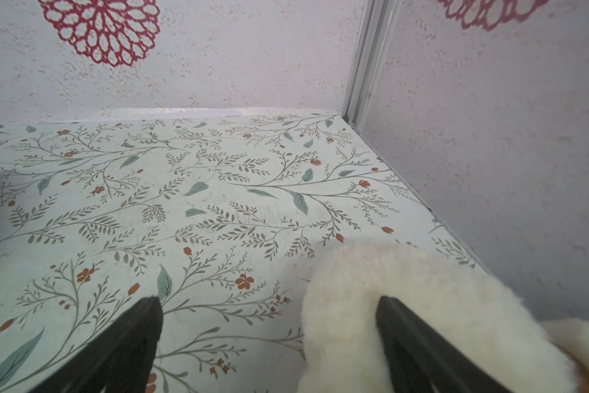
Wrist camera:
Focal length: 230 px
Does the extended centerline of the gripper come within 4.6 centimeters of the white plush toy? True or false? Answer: false
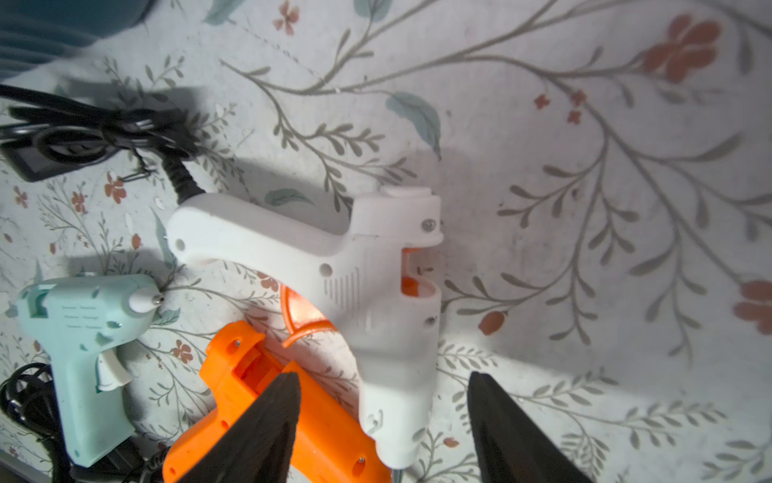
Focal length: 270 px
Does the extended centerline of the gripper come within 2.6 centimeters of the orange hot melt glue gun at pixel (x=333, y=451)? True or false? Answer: false
